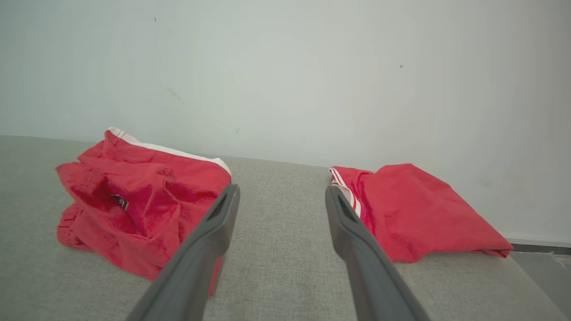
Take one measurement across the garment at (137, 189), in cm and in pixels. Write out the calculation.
Real size ≈ 13.4 cm
Edge pixels: (111, 262), (154, 145)
Size in the image = √((154 − 111)² + (262 − 145)²) = 125 px
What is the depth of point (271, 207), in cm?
29.2
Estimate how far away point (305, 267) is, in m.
0.22
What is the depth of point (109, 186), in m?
0.18
